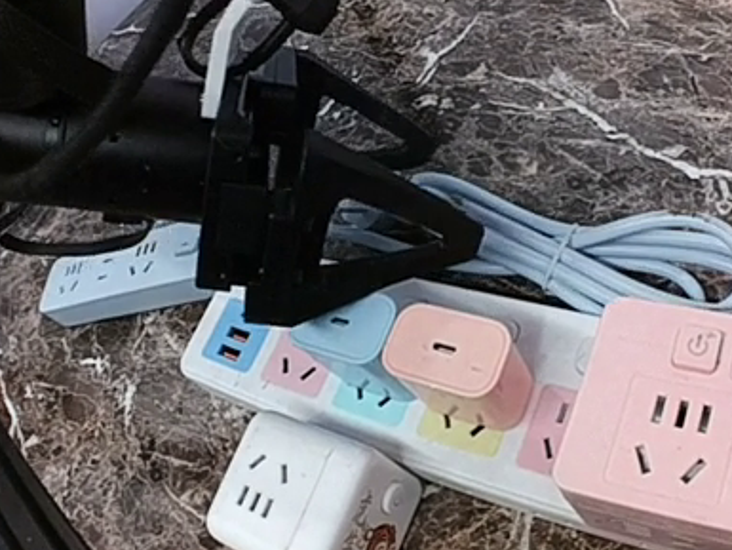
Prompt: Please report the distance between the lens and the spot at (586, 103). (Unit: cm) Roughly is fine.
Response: 34 centimetres.

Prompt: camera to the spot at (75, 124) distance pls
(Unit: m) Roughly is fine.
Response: 0.20 metres.

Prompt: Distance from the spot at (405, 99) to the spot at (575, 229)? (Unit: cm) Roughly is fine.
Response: 17 centimetres.

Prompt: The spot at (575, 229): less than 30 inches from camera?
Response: Yes.

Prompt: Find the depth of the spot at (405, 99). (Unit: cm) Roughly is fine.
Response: 40 centimetres.

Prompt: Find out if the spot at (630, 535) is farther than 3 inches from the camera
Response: Yes.

